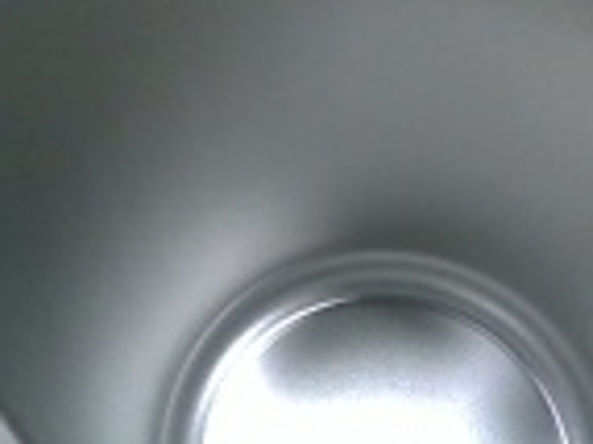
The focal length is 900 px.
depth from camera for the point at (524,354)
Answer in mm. 127 millimetres
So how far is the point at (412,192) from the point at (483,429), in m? 0.033 metres
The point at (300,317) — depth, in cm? 13.2 centimetres
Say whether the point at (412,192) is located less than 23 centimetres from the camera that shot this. yes
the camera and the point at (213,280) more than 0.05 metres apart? yes
